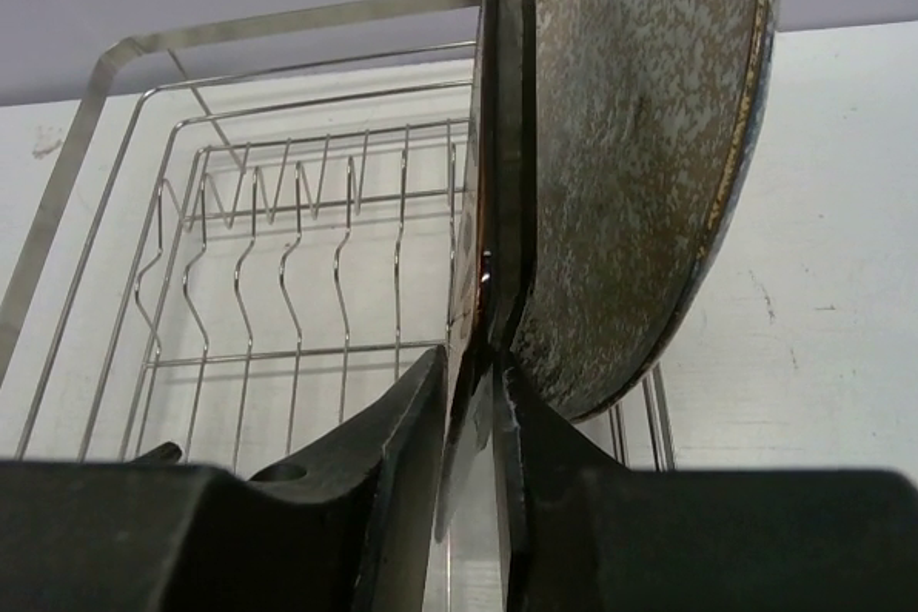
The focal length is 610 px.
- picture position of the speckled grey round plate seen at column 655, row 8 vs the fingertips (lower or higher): higher
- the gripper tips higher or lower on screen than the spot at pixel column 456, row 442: higher
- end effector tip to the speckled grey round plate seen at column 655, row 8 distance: 14.4 centimetres
